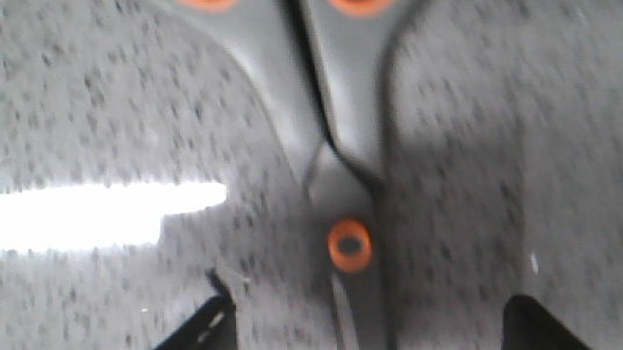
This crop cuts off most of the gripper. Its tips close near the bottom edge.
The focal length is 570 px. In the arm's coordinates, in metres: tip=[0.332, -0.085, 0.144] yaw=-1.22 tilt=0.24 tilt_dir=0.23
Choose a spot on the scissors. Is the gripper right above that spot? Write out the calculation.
Scissors: pixel (321, 98)
Going straight down, the gripper lands at: (374, 290)
Offset right in the picture ≈ -0.012 m
Offset up in the picture ≈ 0.050 m
Picture right, in the arm's axes = (cos(yaw), sin(yaw)) = (cos(-1.22), sin(-1.22)) = (0.344, -0.939)
Picture up, in the arm's axes = (-sin(yaw), cos(yaw)) = (0.939, 0.344)
Move = offset right × picture right + offset up × picture up = -0.012 × (0.344, -0.939) + 0.050 × (0.939, 0.344) = (0.043, 0.028) m
New position = tip + move = (0.332, -0.085) + (0.043, 0.028) = (0.375, -0.057) m
Distance to move = √(0.043² + 0.028²) = 0.051 m
Lined up (within 0.02 m)? 0.051 ≥ 0.02, so no
